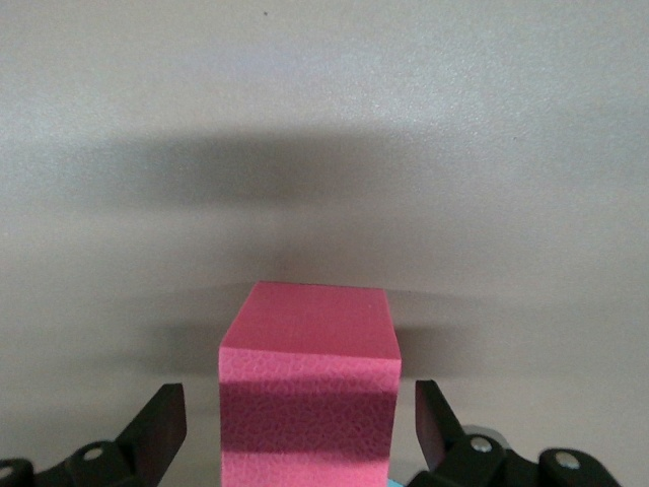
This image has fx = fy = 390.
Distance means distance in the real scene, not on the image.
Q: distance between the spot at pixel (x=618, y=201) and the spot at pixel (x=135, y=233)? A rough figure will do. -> 21 cm
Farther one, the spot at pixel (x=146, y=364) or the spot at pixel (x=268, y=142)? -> The spot at pixel (x=146, y=364)
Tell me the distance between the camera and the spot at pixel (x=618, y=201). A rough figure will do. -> 16 cm
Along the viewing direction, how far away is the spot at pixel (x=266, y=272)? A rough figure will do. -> 18 cm
